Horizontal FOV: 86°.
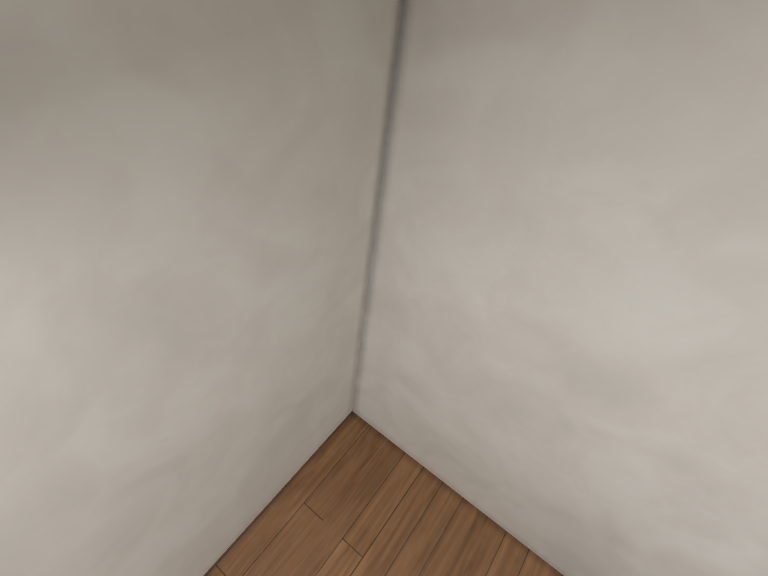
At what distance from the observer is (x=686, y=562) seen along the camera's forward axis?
147.2 centimetres

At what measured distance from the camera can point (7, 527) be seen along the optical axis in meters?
0.842

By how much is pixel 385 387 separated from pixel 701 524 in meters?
1.307

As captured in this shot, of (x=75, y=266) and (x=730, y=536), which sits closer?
(x=75, y=266)

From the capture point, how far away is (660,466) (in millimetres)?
1308

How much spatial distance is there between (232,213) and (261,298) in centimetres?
31.7

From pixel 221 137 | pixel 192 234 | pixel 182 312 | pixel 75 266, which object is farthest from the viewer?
pixel 182 312

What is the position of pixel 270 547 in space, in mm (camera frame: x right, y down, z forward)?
(-547, 1251, 1991)

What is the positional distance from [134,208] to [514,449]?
5.341 ft

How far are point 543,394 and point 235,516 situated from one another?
1.434 metres

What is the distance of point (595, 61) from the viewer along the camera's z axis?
0.842 m

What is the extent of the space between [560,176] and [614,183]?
12.0 cm

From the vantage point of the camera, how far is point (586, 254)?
1076 mm

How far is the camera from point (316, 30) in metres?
0.841

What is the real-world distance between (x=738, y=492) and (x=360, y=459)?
65.58 inches

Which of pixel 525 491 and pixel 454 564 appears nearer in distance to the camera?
pixel 525 491

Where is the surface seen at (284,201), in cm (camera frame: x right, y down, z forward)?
(-24.8, -21.6, 102.9)

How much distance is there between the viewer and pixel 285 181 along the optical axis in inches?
39.16

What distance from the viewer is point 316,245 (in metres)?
1.252

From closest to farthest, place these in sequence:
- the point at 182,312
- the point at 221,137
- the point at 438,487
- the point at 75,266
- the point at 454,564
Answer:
the point at 75,266
the point at 221,137
the point at 182,312
the point at 454,564
the point at 438,487

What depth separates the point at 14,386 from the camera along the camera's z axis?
703 mm

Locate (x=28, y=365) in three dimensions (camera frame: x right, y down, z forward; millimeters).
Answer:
(-606, 132, 704)
